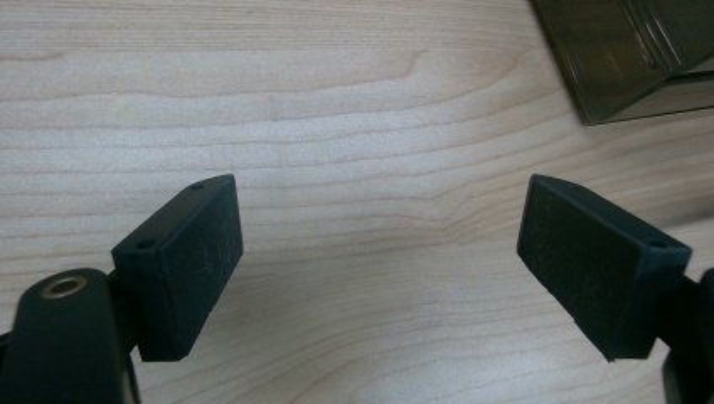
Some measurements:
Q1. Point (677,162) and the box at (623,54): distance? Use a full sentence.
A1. The distance of point (677,162) from the box at (623,54) is about 69 mm.

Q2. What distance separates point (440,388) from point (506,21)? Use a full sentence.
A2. The distance separating point (440,388) and point (506,21) is roughly 166 mm.

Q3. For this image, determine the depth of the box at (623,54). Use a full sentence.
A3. The depth of the box at (623,54) is 145 mm.

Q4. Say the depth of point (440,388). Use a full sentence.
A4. The image puts point (440,388) at a depth of 122 mm.

